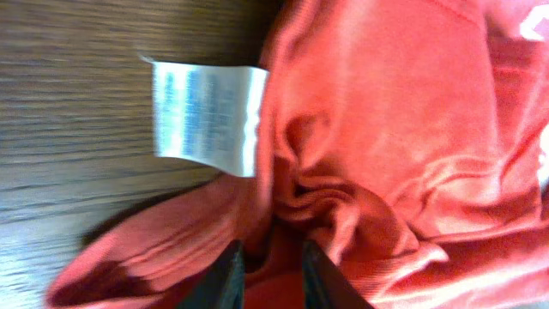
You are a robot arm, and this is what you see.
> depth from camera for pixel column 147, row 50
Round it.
9 centimetres.
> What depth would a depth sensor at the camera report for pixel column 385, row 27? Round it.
11 centimetres.
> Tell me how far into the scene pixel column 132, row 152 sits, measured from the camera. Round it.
10 centimetres.
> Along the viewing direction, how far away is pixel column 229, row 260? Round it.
8 centimetres.
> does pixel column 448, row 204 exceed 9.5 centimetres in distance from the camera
Yes.
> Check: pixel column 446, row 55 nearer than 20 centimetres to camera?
Yes.
